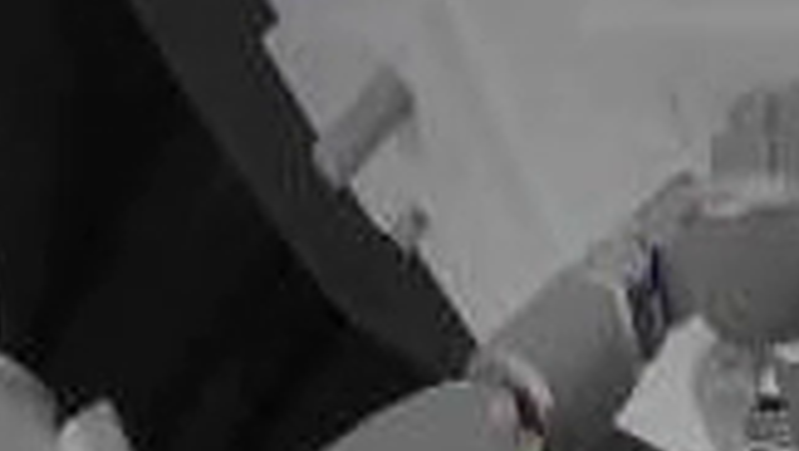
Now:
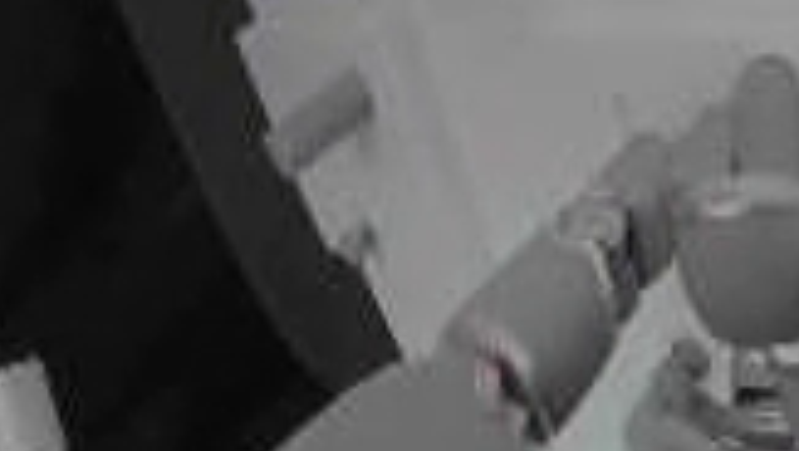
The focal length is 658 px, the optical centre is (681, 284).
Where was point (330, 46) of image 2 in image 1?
[362, 47]
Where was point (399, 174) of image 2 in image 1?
[445, 161]
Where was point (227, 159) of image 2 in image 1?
[265, 149]
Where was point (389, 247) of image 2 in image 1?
[441, 227]
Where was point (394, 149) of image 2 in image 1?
[438, 139]
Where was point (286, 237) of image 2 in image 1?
[334, 221]
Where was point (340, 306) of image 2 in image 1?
[395, 280]
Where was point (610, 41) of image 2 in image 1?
[657, 36]
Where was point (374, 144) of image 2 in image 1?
[417, 137]
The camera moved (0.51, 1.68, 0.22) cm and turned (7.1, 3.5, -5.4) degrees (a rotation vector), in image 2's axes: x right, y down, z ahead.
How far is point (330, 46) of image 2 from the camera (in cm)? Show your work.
In image 1: (362, 47)
Lens distortion: too large to triangulate
Depth ≈ 20.9 cm
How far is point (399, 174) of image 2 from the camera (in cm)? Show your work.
In image 1: (445, 161)
Lens distortion: too large to triangulate
Depth ≈ 22.6 cm
